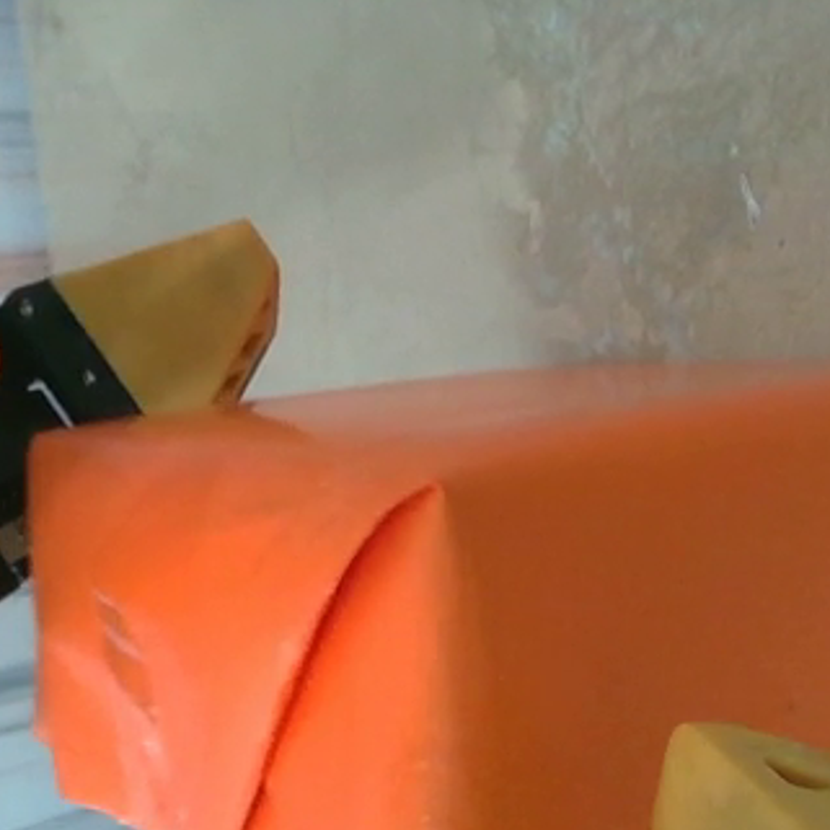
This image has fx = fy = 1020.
- the paper seen at (681, 619) left/right of gripper: right
- remaining stroke from fingertips to the paper seen at (681, 619) (inches): 1
